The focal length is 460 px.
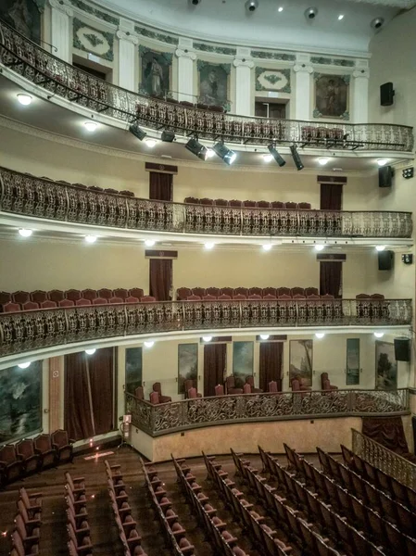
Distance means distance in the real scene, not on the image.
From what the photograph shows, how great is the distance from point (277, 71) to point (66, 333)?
40.9 ft

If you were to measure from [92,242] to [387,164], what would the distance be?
10557 mm

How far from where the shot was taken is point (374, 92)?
1708 centimetres

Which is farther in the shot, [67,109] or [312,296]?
[312,296]

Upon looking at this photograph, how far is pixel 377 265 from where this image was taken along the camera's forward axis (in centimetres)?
1688

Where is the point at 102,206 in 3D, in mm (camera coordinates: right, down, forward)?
(-2818, -1916, 12203)

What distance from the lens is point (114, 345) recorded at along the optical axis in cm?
1211

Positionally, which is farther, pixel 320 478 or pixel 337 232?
pixel 337 232

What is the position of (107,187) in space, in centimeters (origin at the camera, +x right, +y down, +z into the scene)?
(-328, -294, 1487)

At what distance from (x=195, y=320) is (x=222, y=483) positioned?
16.9ft

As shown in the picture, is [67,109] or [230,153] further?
[230,153]

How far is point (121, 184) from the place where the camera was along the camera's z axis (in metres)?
15.2

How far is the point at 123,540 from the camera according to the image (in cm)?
763

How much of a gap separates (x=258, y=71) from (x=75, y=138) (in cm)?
752

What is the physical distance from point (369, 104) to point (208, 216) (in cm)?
817

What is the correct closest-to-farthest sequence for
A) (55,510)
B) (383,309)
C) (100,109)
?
(55,510)
(100,109)
(383,309)

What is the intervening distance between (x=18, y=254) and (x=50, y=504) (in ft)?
20.9

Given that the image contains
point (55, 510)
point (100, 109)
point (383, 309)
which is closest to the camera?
point (55, 510)

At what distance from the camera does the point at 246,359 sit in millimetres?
16391

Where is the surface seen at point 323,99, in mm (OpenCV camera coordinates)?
(4408, -6788, 17406)

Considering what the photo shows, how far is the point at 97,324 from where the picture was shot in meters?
11.8

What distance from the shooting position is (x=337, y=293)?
17172mm

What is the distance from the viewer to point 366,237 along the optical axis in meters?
15.4
